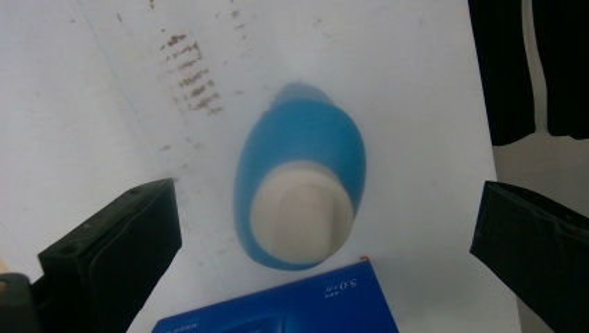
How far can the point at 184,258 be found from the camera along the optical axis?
0.313 meters

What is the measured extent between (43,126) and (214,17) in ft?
0.612

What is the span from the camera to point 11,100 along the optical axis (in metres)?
0.266

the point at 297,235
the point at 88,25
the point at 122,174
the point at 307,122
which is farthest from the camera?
the point at 122,174

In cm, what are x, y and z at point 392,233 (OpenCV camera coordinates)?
(9.9, 6.8, 30.6)

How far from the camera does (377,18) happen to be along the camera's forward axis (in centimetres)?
25.0

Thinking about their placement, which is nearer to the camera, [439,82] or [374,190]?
[439,82]

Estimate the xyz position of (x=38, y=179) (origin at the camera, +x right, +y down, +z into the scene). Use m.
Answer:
(-0.247, 0.012, 0.288)

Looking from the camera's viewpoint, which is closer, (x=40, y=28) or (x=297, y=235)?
(x=297, y=235)

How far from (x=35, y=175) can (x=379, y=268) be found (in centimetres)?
35.4

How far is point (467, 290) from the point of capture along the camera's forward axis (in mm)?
325

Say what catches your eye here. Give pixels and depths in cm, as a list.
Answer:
- bottle (302, 143): 11.0 cm
- blue box (292, 310): 28.3 cm

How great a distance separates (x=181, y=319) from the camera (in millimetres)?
323

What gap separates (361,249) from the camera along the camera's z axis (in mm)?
310

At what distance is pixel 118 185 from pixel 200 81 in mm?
131

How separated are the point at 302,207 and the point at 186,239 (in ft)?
0.827

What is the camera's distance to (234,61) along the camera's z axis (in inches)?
10.19

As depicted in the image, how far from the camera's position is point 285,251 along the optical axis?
0.309 ft
